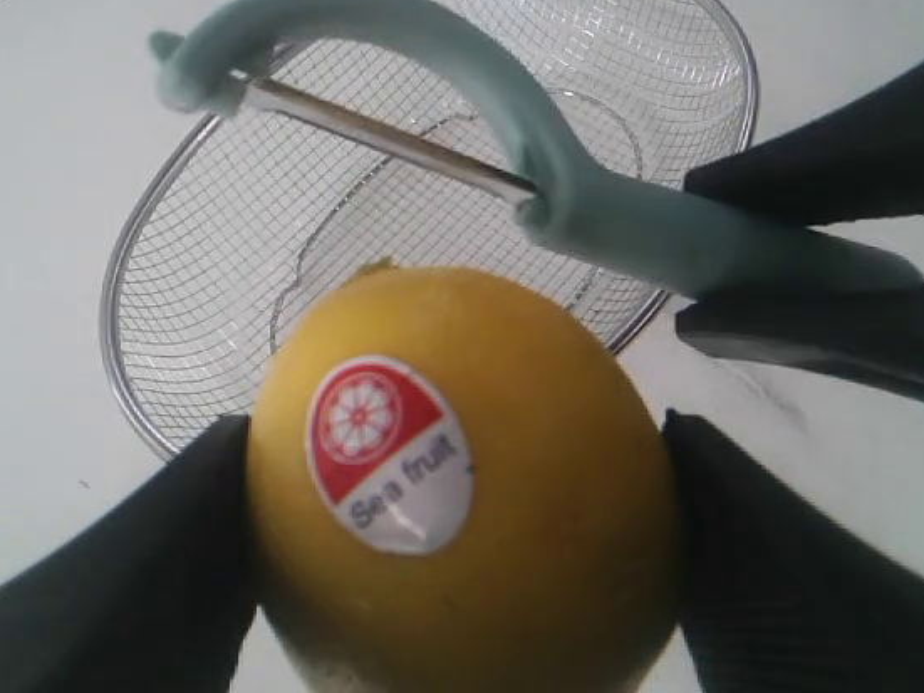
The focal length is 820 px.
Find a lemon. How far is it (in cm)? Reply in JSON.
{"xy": [453, 475], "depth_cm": 9.0}
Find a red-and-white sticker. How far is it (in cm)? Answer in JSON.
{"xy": [389, 450], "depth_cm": 9.1}
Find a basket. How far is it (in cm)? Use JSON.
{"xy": [721, 39], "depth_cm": 37.8}
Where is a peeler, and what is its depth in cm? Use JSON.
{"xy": [587, 208], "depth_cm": 11.5}
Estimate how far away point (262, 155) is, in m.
0.445
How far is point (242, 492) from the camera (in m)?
0.104
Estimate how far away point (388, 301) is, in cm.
10.2
